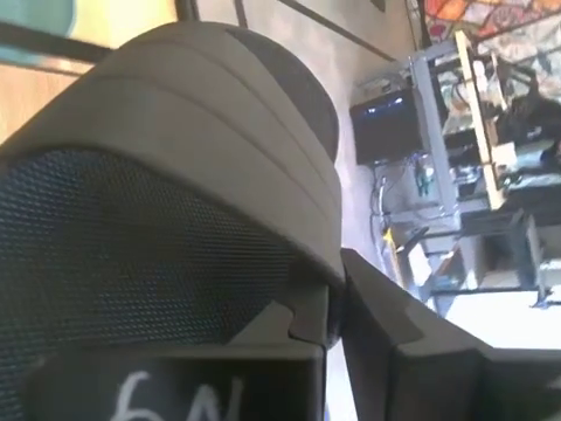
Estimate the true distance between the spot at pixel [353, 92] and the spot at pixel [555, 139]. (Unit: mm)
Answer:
around 1457 mm
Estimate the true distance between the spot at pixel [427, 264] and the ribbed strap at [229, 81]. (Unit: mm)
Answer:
around 3477 mm
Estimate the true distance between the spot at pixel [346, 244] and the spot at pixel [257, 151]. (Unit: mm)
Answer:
around 2483 mm
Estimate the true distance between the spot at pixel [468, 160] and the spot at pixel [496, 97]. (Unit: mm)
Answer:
around 470 mm
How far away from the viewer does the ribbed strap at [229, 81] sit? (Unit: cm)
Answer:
around 11.4 cm
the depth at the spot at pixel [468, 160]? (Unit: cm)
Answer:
around 275.0 cm
